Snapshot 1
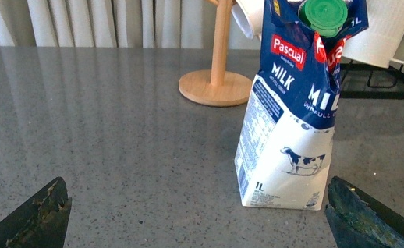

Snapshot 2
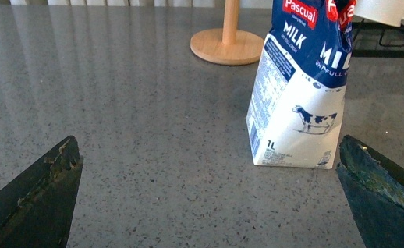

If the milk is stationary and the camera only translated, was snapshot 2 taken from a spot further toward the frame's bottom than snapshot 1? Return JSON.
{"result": "yes"}
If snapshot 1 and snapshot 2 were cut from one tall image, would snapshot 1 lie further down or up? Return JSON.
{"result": "up"}
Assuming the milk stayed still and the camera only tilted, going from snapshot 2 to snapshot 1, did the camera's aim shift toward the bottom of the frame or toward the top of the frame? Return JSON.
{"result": "toward the top of the frame"}
